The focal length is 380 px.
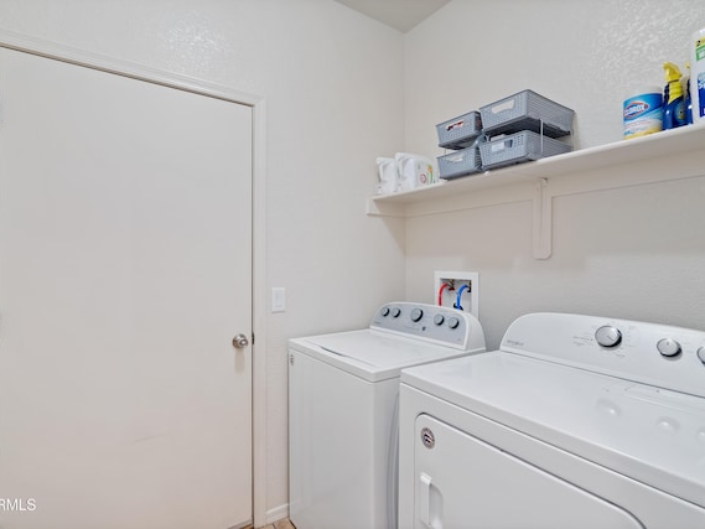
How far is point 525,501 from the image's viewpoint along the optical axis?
0.84 m

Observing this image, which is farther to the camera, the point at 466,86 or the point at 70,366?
the point at 466,86

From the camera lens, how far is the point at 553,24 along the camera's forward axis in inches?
62.6

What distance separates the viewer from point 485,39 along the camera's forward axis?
6.13 feet

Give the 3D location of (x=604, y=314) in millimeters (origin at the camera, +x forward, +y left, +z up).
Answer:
(1422, -932, -184)

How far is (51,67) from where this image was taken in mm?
1337

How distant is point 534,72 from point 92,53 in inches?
70.7

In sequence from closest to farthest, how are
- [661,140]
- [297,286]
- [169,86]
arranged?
[661,140] → [169,86] → [297,286]

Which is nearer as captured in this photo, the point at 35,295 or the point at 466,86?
the point at 35,295

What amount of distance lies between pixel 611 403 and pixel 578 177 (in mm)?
891

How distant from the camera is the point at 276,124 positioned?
184cm

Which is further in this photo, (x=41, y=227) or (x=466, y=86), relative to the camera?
(x=466, y=86)

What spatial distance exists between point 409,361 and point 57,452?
1.34 meters

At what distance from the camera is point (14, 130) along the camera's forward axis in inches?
50.1

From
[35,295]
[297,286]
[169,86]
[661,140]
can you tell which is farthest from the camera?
[297,286]

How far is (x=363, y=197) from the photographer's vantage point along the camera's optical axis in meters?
2.14

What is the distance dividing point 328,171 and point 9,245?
1.36 metres

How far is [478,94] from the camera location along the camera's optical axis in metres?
1.90

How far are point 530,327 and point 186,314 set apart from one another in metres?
1.39

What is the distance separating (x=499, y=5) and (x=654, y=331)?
5.16 ft

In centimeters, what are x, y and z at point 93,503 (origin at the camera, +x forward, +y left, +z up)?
(141, 99, -91)

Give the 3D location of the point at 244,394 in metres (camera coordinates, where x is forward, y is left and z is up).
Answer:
(1.74, 0.50, -0.61)

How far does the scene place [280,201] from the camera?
6.05 feet
